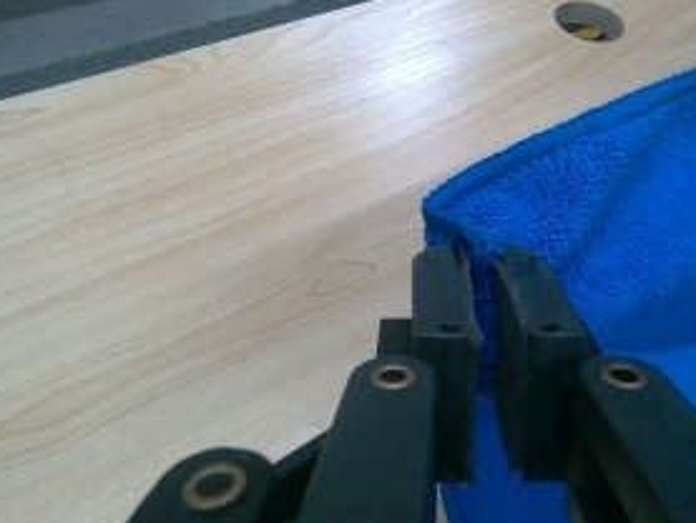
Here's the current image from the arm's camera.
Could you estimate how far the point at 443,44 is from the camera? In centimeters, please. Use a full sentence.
The point at 443,44 sits 34 cm from the camera.

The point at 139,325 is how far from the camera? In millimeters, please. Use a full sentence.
Looking through the camera, the point at 139,325 is about 232 mm away.

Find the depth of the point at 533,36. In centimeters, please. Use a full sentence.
The depth of the point at 533,36 is 35 cm.

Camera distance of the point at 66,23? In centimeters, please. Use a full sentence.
The distance between the lens and the point at 66,23 is 133 cm.

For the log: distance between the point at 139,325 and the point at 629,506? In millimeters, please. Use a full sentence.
The point at 629,506 lies at a distance from the point at 139,325 of about 211 mm.

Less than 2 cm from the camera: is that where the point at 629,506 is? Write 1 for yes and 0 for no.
0

